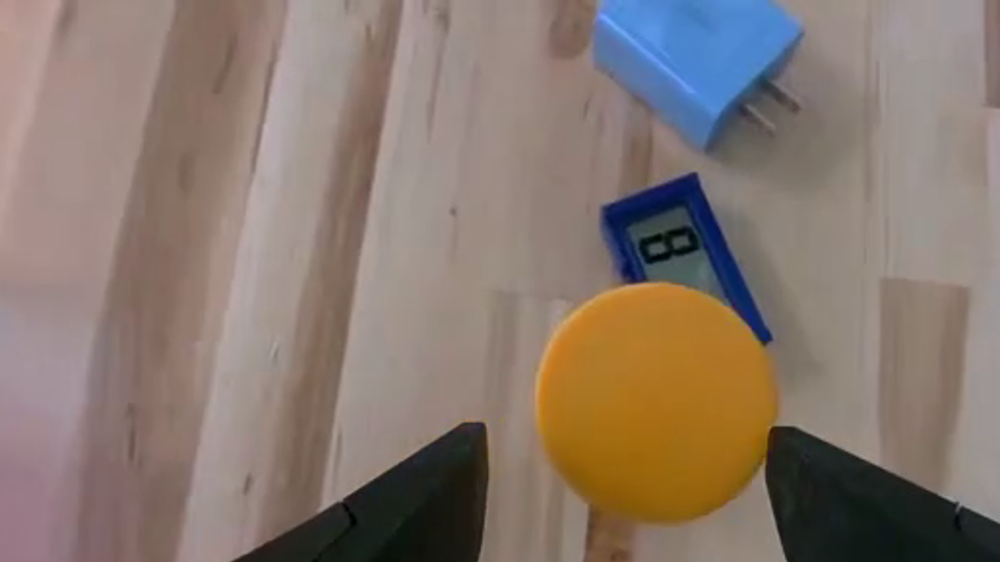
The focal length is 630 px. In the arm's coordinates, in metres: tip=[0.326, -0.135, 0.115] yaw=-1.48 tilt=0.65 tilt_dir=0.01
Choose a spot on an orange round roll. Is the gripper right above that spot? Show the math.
Orange round roll: pixel (657, 378)
Spot straight below the gripper: (627, 464)
Offset right in the image ≈ 0.006 m
Offset up in the image ≈ 0.014 m
Image right, in the arm's axes = (cos(yaw), sin(yaw)) = (cos(-1.48), sin(-1.48)) = (0.091, -0.996)
Image up, in the arm's axes = (-sin(yaw), cos(yaw)) = (0.996, 0.091)
Move = offset right × image right + offset up × image up = 0.006 × (0.091, -0.996) + 0.014 × (0.996, 0.091) = (0.014, -0.005) m
New position = tip + move = (0.326, -0.135) + (0.014, -0.005) = (0.340, -0.140) m
Length of the move = √(0.014² + (-0.005)²) = 0.015 m
Lined up (within 0.02 m)? 0.015 < 0.02, so yes
